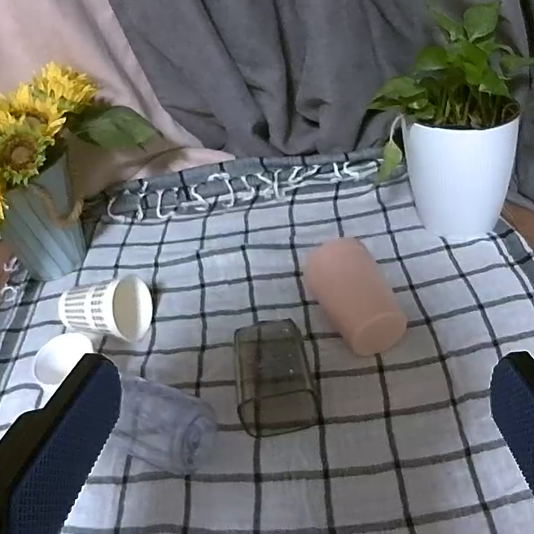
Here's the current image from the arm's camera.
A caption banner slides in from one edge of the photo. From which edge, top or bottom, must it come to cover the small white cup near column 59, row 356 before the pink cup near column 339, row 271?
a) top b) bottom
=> b)
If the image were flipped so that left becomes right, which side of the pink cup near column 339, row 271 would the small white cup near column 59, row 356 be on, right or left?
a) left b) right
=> b)
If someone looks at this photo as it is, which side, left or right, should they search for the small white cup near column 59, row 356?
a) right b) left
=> b)
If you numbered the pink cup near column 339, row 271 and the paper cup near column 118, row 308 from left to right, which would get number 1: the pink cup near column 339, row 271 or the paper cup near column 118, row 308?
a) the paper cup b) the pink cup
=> a)
